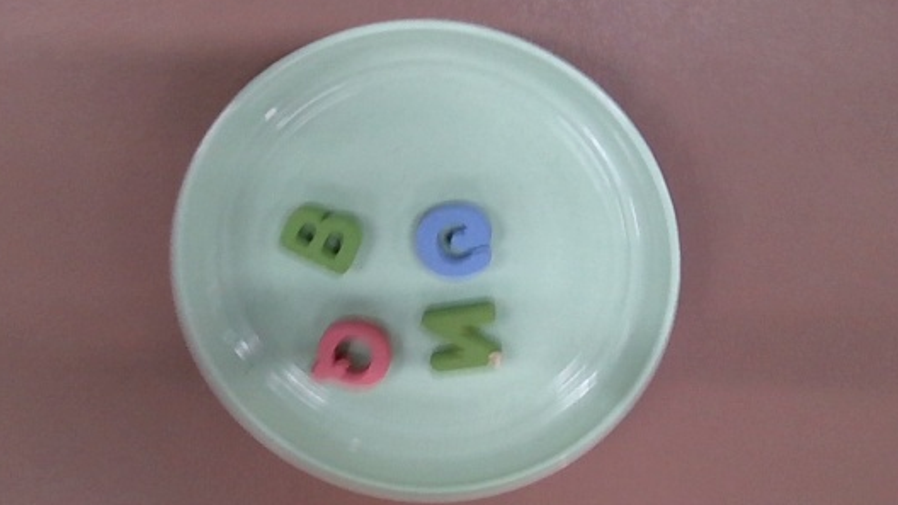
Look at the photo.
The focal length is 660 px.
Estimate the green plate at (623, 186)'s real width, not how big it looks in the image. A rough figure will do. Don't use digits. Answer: twenty centimetres
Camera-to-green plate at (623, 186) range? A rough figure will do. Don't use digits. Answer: twenty-five centimetres
